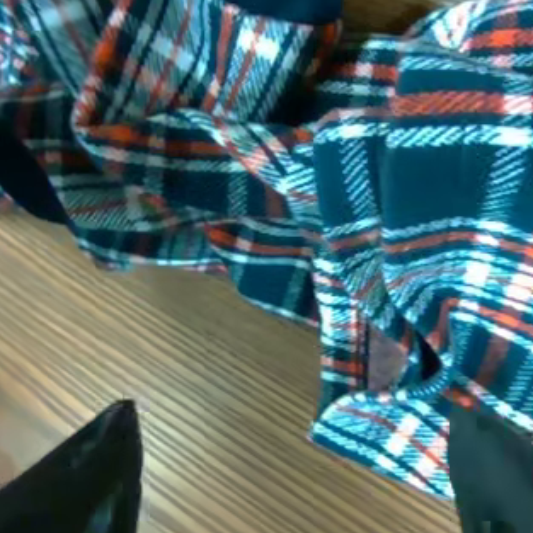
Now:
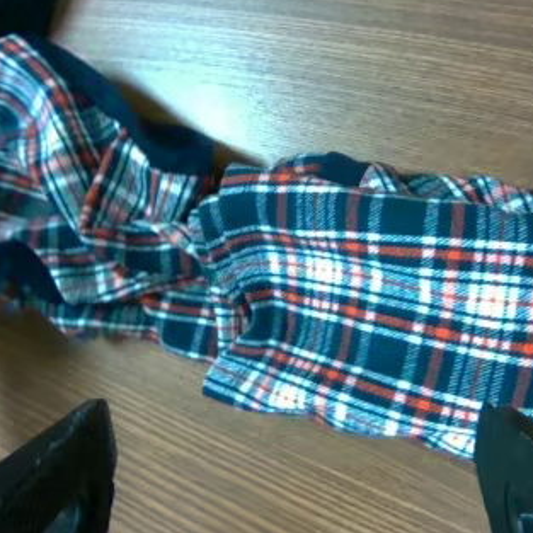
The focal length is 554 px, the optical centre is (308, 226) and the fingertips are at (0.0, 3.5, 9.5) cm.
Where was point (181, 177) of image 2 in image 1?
[280, 26]
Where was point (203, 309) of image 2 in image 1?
[305, 247]
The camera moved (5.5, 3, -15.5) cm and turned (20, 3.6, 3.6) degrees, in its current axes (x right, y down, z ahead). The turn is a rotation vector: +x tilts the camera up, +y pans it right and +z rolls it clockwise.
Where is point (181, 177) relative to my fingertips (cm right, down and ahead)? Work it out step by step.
Match in image 1: (280, 26)
Lens distortion: small
With the camera's turn undone = (280, 26) rotated by (-20, -3.6, -3.6) degrees = (241, 230)
Shift in x = 241 - 181 = 60 px
Pixels from centre = 241 - 308 = -67 px
Depth = (focal length · move right - pixels from centre · move ahead) / shift = (554 · 5.5 - (-67) · (-15.5)) / 60 = (3047 - 1038.5) / 60 = 2008.5 / 60 = 33.5 cm
Right of the camera = (x - centre x) · depth / focal length = (181 - 308) · 33.5 / 554 = -7.7 cm
Down from the camera = (y - centre y) · depth / focal length = (177 - 226) · 33.5 / 554 = -3.0 cm
From the fingertips = (right, down, depth) - fingertips = (-7.7, -3.0, 33.5) - (0.0, 3.5, 9.5) = (-7.7, -6.5, 24.0) cm
Between the fingers? no
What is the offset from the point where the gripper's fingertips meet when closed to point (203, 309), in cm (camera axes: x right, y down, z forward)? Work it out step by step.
Match in image 1: (305, 247)
Lens distortion: small
With the camera's turn undone = (305, 247) rotated by (-20, -3.6, -3.6) degrees = (276, 453)
Shift in y = 453 - 309 = 144 px
Pixels from centre = 453 - 226 = 227 px
Depth = (focal length · move down - pixels from centre · move ahead) / shift = (554 · 3 - 227 · (-15.5)) / 144 = (1662 - (-3518.5)) / 144 = 5180.5 / 144 = 36.0 cm
Right of the camera = (x - centre x) · depth / focal length = (203 - 308) · 36.0 / 554 = -6.8 cm
Down from the camera = (y - centre y) · depth / focal length = (309 - 226) · 36.0 / 554 = 5.4 cm
From the fingertips = (right, down, depth) - fingertips = (-6.8, 5.4, 36.0) - (0.0, 3.5, 9.5) = (-6.8, 1.9, 26.5) cm
Between the fingers? no
